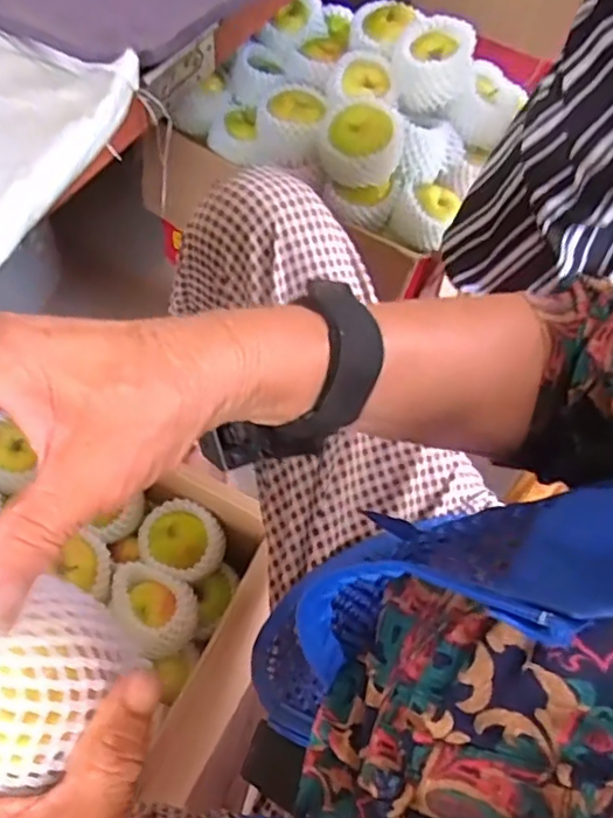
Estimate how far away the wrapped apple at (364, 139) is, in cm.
71.4
